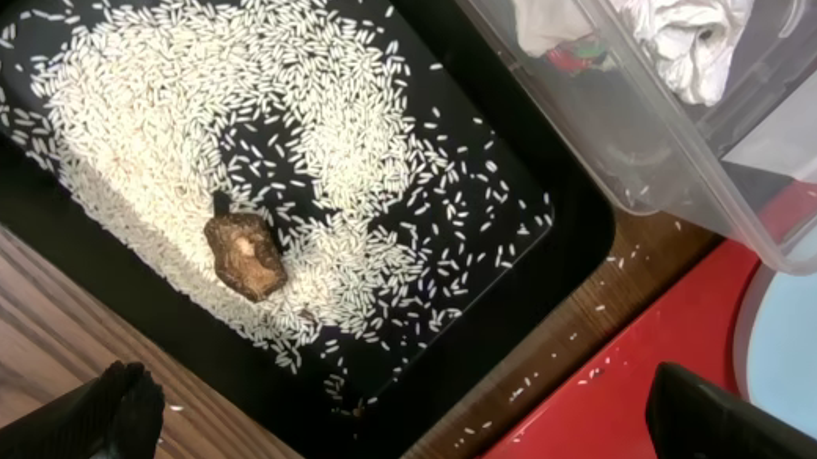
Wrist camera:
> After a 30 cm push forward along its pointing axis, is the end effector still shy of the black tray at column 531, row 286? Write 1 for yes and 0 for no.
0
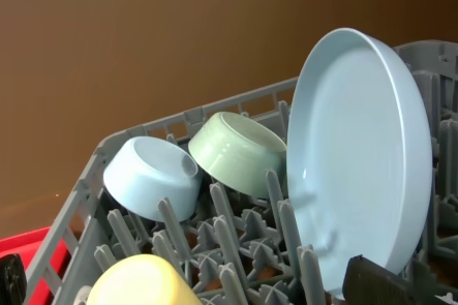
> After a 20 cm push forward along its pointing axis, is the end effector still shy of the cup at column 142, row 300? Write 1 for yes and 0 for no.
0
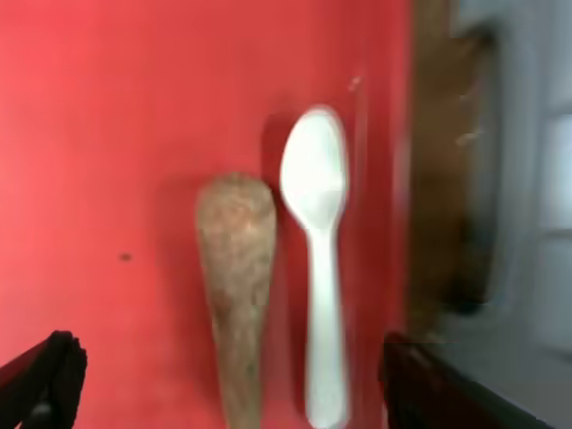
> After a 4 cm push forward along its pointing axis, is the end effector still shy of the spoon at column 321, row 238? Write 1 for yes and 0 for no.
1
